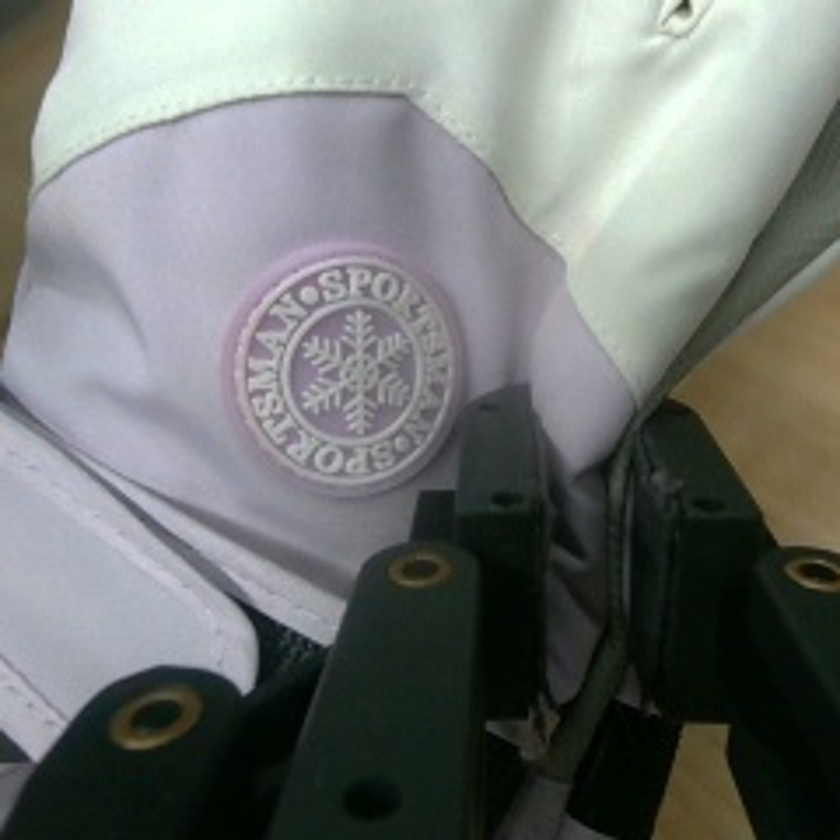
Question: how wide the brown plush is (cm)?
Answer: not in view

